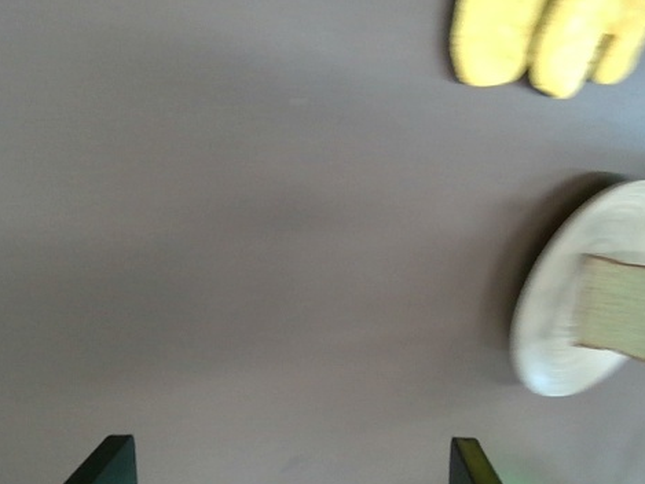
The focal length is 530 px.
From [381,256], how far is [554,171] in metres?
0.24

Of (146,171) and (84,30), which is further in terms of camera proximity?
(146,171)

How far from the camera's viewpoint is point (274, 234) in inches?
17.54

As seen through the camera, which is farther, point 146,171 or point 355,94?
point 355,94

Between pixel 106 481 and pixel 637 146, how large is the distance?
27.87 inches

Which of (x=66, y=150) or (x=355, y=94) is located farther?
(x=355, y=94)

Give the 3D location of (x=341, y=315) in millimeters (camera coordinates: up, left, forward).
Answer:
(-72, -19, 515)

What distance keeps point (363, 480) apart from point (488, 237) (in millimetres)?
324

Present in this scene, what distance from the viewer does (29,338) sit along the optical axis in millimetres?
372

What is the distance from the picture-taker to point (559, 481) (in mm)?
898

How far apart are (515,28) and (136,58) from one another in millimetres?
322

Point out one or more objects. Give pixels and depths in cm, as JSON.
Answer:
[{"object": "plate", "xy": [597, 227], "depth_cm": 64.0}]

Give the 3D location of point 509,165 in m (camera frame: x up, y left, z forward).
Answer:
(0.079, -0.194, 0.556)

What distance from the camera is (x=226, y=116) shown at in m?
0.39

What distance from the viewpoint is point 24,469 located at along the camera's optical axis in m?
0.40

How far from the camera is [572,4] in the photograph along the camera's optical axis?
1.566 feet

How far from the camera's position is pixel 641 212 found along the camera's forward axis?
2.159 ft

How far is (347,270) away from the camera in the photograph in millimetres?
499
